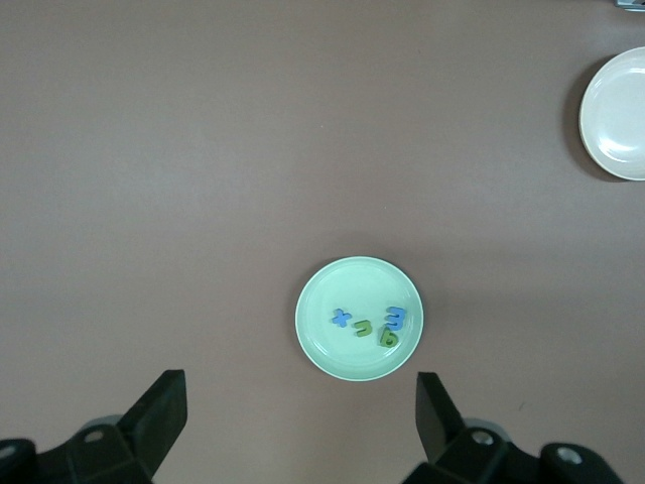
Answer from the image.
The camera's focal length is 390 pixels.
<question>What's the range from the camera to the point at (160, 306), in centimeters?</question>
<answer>62.8 centimeters from the camera.</answer>
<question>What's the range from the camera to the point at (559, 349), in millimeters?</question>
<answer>Approximately 649 millimeters.</answer>
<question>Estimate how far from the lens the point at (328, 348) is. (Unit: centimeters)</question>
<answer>The point at (328, 348) sits about 63.5 centimeters away.</answer>
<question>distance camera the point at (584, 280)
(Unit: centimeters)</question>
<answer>Looks like 63.9 centimeters.</answer>
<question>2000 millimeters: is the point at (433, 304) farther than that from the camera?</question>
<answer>No.</answer>
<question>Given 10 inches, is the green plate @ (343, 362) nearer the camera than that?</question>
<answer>No.</answer>
